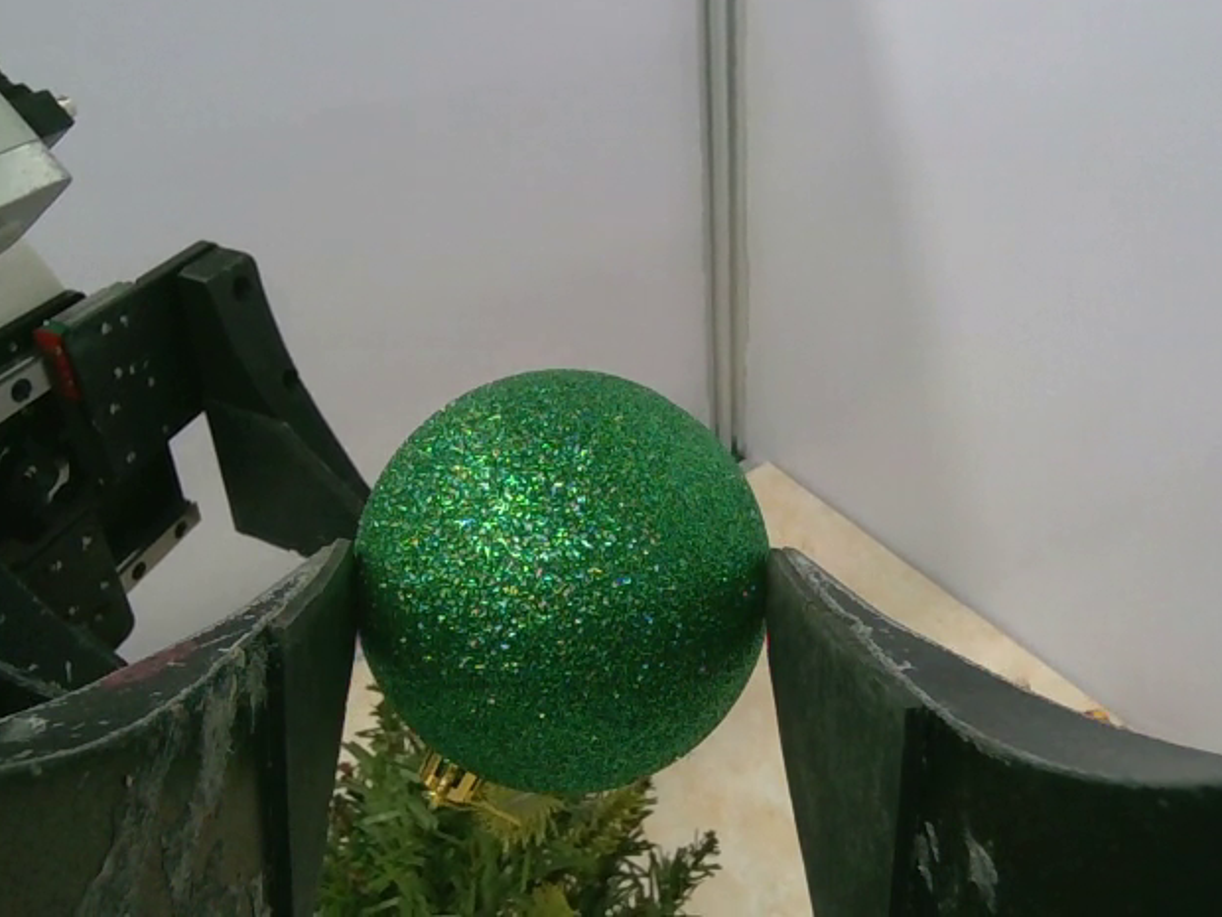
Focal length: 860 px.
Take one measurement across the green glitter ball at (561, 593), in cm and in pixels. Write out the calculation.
Real size ≈ 6.8 cm
Edges: (561, 371), (561, 791)
Size in pixels = 791 − 371 = 420 px
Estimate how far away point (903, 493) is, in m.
0.790
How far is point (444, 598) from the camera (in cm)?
12.6
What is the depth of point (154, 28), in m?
0.541
